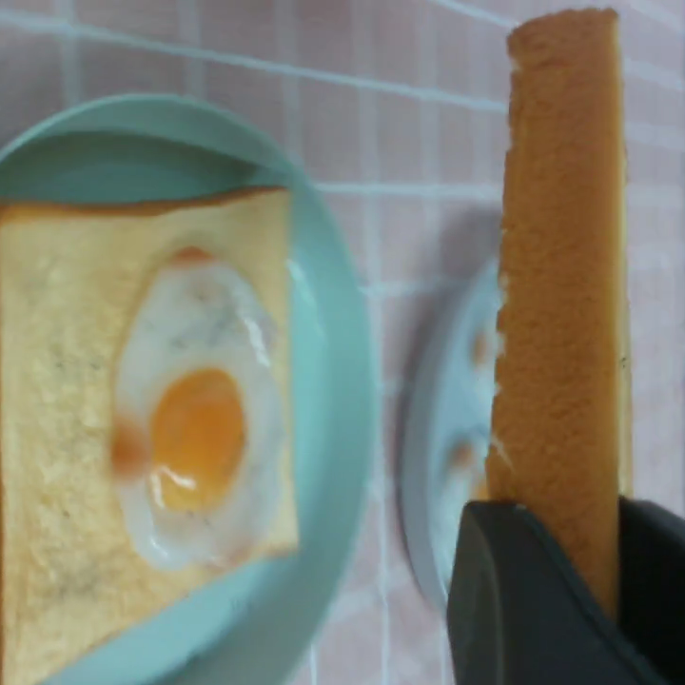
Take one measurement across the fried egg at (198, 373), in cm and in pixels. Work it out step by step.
Actual size ≈ 8.6 cm
Opposite edges: (198, 247), (198, 563)
Apparent size = 563 − 247 = 316 px
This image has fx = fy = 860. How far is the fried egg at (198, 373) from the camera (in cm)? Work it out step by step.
Depth = focal length × actual size ÷ apparent size = 860 × 8.6 ÷ 316 = 23.4 cm
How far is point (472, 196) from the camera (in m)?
0.424
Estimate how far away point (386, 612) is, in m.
0.369
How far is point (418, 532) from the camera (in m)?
0.371
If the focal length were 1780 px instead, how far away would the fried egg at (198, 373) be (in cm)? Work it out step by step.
Depth = focal length × actual size ÷ apparent size = 1780 × 8.6 ÷ 316 = 48.4 cm
